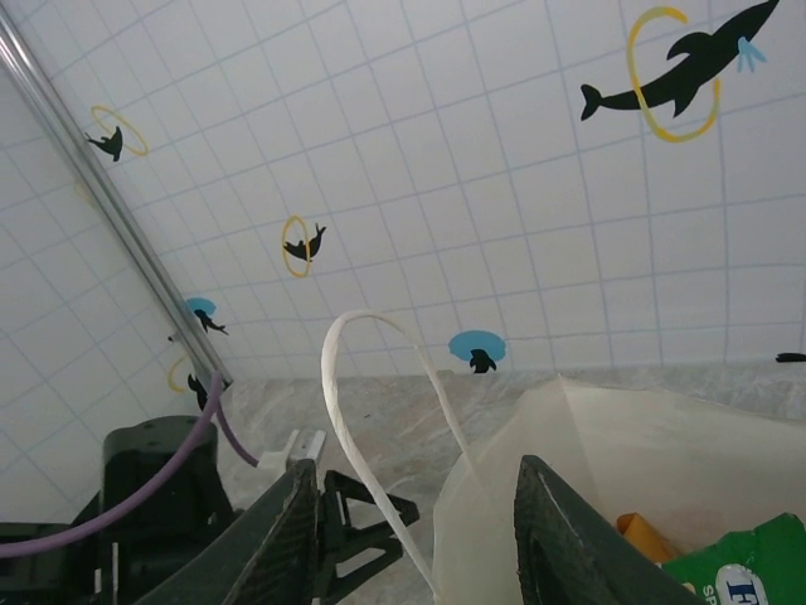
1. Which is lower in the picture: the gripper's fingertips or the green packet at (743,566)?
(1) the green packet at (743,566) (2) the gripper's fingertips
(1)
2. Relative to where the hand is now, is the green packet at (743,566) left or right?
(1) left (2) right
(2)
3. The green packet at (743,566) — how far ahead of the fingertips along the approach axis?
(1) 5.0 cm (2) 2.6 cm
(1)
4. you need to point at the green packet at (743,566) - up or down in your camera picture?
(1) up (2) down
(2)
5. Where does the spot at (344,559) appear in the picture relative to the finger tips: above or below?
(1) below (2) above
(1)
